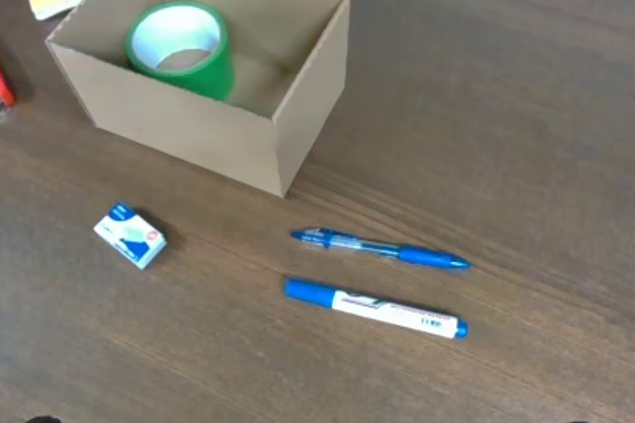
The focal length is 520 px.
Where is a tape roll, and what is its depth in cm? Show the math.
Position in the image: (182, 26)
Edges: (133, 26), (230, 59)
Size in pixels = sqrt((230 - 133)**2 + (59 - 26)**2) = 102 px
True size ~ 9.3 cm
Distance from the camera = focal length * true size / size in pixels = 520 * 9.3 / 102 = 47.4 cm
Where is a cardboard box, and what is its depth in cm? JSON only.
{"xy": [245, 138], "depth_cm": 37.5}
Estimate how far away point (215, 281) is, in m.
0.408
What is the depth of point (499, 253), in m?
0.416
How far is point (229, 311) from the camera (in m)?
0.398
